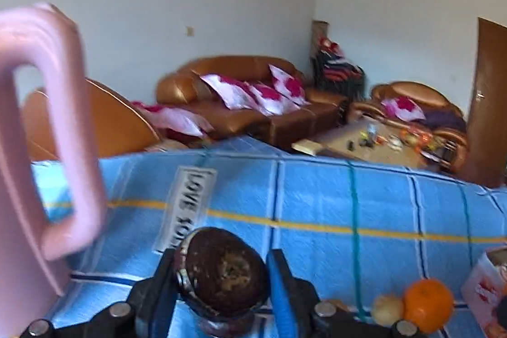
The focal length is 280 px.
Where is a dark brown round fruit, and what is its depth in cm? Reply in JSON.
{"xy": [221, 274], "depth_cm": 9.9}
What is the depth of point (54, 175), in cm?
31.2
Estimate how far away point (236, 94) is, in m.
2.069
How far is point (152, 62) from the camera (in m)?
2.178
